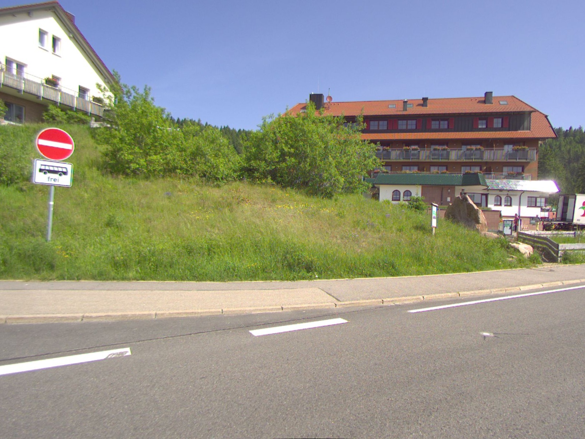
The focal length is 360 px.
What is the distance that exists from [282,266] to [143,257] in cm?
324

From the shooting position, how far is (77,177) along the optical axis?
1479 centimetres

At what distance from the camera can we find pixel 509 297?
23.3 ft

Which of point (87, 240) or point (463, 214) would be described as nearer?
point (87, 240)

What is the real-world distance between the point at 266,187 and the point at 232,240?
7.09 m

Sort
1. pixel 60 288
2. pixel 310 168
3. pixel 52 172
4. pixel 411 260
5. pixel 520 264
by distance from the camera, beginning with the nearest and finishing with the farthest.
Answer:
pixel 60 288, pixel 52 172, pixel 411 260, pixel 520 264, pixel 310 168

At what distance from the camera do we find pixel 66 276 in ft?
25.7

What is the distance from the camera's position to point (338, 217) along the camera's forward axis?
1437 cm

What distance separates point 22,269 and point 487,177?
149 feet

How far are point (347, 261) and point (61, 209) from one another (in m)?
9.35

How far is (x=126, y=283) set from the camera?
7.28 m

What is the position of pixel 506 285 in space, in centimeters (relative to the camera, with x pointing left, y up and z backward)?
(-507, -150, -819)

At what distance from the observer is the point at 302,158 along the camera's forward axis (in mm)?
19307

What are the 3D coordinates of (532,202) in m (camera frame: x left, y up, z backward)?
(-29.59, 2.00, -42.53)

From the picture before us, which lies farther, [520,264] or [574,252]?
[574,252]

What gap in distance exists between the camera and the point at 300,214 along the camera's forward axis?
14.6 metres

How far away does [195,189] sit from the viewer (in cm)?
1562

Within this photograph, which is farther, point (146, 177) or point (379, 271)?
point (146, 177)

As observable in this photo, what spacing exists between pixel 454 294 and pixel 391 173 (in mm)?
35504

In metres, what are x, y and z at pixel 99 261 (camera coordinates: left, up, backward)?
(4.32, -0.90, -8.42)

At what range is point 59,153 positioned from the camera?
919cm

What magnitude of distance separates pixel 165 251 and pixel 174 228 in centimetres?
331

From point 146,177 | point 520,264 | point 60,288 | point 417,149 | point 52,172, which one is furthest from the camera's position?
point 417,149
